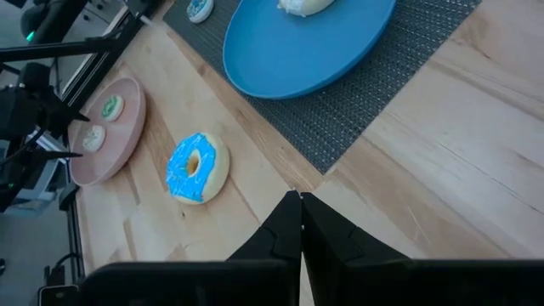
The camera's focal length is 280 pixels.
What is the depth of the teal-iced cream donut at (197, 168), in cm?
30.3
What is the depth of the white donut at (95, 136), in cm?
48.3
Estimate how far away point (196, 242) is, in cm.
29.9
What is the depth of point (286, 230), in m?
0.073
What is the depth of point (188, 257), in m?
0.298
